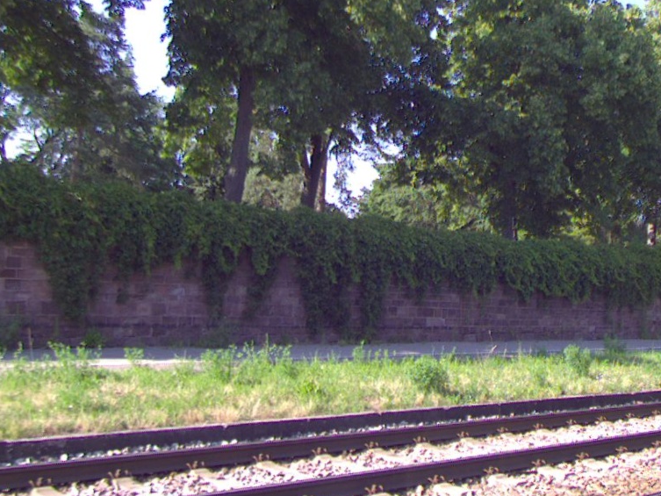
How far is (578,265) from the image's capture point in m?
24.9

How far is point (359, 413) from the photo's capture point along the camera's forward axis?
9.21 metres

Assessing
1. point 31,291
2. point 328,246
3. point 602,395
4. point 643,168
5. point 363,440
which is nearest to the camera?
point 363,440

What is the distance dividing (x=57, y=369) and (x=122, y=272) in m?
6.02

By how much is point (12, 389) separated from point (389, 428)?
385 centimetres

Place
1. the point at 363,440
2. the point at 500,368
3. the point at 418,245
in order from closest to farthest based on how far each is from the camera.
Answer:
1. the point at 363,440
2. the point at 500,368
3. the point at 418,245

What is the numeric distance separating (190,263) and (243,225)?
1.33 m

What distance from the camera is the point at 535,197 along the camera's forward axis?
31.3m

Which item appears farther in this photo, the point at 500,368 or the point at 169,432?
the point at 500,368

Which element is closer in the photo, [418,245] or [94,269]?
[94,269]

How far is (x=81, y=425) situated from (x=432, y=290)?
14.6m

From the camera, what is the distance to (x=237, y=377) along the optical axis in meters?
10.4

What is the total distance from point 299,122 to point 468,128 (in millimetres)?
8677

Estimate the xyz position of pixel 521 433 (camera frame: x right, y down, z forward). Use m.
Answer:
(2.14, 1.99, 9.61)

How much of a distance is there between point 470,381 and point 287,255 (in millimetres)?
7710

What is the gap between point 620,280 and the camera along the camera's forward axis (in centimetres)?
2659

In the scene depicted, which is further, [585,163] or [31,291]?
[585,163]

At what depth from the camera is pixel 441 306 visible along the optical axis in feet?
71.3

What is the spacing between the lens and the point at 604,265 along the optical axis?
25.8 meters

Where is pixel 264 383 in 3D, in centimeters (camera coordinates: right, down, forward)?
(-73, 145, 964)

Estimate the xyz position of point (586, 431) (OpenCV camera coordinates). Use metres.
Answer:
(2.95, 2.03, 9.84)

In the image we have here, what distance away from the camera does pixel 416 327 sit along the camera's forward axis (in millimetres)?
21083

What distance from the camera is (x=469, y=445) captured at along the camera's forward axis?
342 inches
